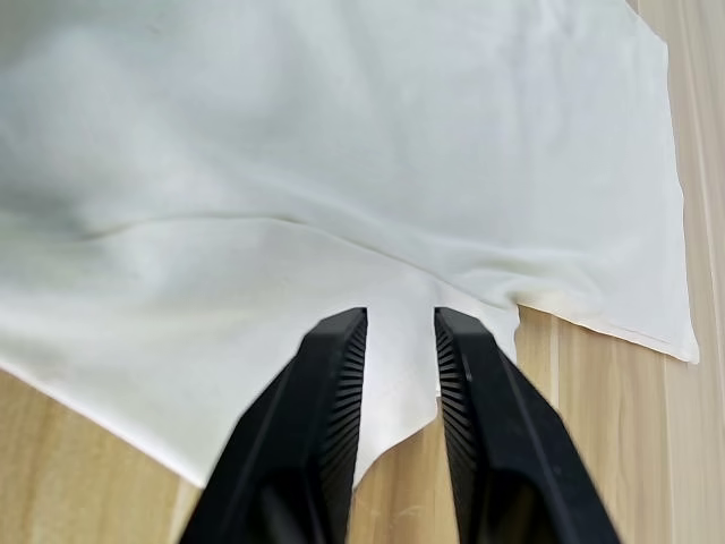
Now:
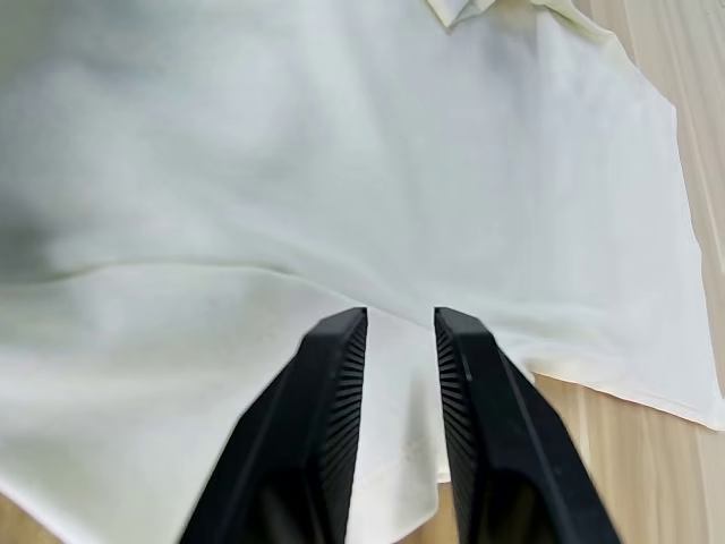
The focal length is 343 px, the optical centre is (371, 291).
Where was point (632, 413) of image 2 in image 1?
[603, 343]
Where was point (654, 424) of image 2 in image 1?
[623, 354]
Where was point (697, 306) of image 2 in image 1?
[675, 249]
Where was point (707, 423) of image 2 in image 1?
[676, 354]
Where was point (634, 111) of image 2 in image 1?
[625, 52]
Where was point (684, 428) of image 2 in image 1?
[652, 359]
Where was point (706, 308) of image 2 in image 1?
[685, 251]
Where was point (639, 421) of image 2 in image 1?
[609, 350]
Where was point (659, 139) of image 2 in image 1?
[649, 83]
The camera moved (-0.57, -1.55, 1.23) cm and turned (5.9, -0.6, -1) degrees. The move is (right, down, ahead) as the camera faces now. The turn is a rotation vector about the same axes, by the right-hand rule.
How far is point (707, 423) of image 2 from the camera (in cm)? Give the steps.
Same point in image 1: (676, 354)
Lens distortion: small
Corrected for the turn = (676, 354) rotated by (-5.9, 0.6, 1) degrees = (689, 398)
Shift in y = 398 − 423 = -25 px
Pixels from centre = 398 − 291 = 107 px
Depth = (focal length × move down − pixels from centre × move ahead) / shift = (343 × (-1.55) − 107 × 1.23) / (-25) = (-531.65 − 131.61) / (-25) = -663.26 / (-25) = 26.5 cm
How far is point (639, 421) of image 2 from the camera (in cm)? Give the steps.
Same point in image 1: (609, 350)
Lens distortion: small
Corrected for the turn = (609, 350) rotated by (-5.9, 0.6, 1) degrees = (619, 392)
Shift in y = 392 − 421 = -29 px
Pixels from centre = 392 − 291 = 101 px
Depth = (focal length × move down − pixels from centre × move ahead) / shift = (343 × (-1.55) − 101 × 1.23) / (-29) = (-531.65 − 124.23) / (-29) = -655.88 / (-29) = 22.6 cm
